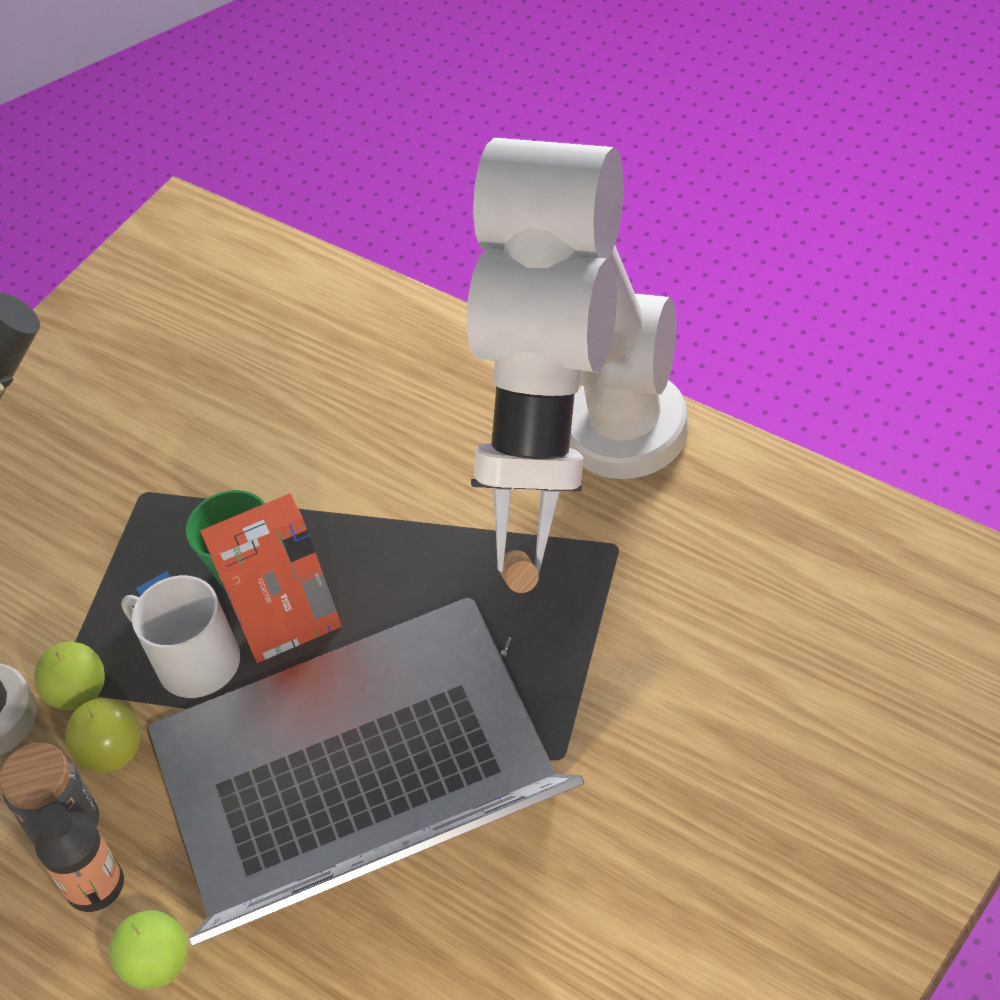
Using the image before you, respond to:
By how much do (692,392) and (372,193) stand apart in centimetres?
81.6

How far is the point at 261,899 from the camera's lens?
1.853 m

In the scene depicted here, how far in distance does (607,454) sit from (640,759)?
1.181 feet

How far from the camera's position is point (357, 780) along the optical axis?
6.579ft

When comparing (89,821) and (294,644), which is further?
(294,644)

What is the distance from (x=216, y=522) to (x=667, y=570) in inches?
18.92

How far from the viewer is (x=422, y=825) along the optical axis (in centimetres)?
196.3

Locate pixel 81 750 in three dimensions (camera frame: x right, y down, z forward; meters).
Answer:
(-0.414, 0.248, 2.025)

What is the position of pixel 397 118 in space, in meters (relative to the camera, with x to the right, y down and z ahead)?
(-0.201, -0.749, 4.018)

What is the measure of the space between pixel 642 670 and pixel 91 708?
551 millimetres

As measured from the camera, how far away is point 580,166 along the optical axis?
1.779 m

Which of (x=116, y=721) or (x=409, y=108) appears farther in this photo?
(x=409, y=108)

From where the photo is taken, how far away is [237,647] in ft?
6.980

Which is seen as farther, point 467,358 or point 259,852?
point 467,358

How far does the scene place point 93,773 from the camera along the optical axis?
2071 millimetres

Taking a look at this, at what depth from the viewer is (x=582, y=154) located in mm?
1788

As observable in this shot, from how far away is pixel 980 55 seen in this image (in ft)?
12.733
